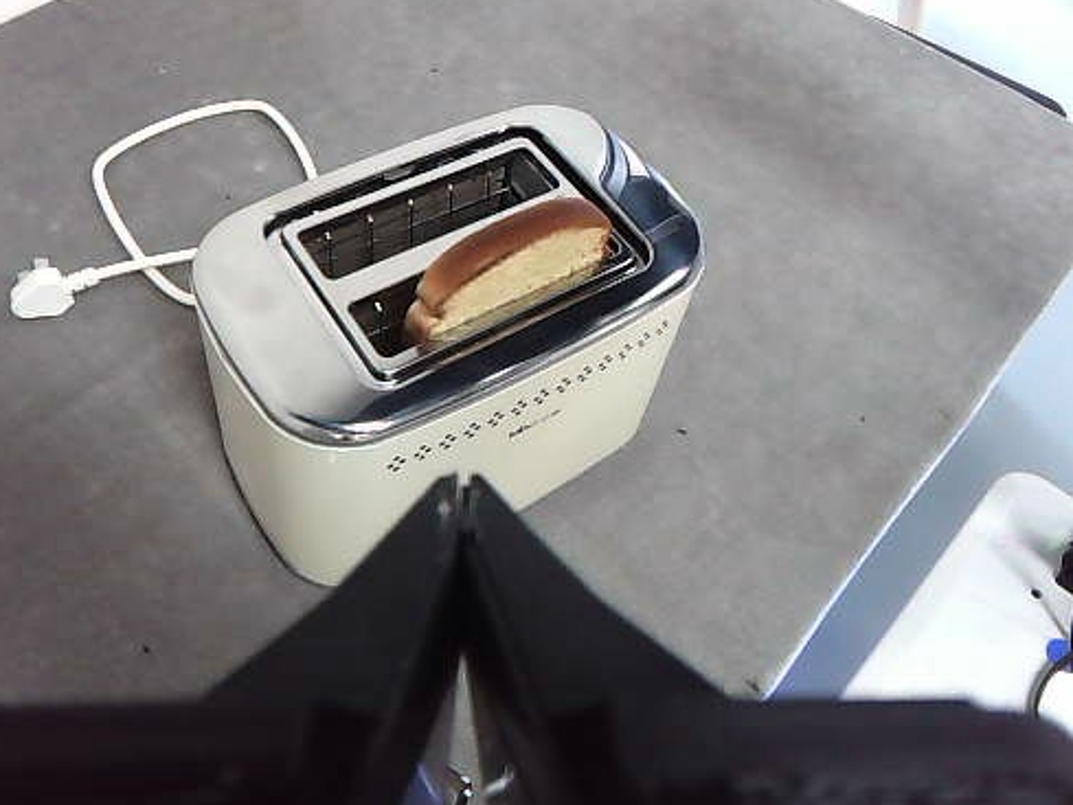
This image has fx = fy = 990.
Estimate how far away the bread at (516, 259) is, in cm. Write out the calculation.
Real size ≈ 10.3 cm
Opposite edges: (409, 311), (605, 217)
Size in pixels = sqrt((605 - 409)^2 + (311 - 217)^2) = 217 px
Depth = focal length * real size / size in pixels = 990 * 10.3 / 217 = 47.0 cm
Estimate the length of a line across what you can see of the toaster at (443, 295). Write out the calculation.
Real size ≈ 21.5 cm
Opposite edges: (385, 152), (528, 503)
Size in pixels = sqrt((528 - 385)^2 + (503 - 152)^2) = 379 px
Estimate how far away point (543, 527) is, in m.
0.599
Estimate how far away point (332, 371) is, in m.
0.438
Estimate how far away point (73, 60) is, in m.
0.826
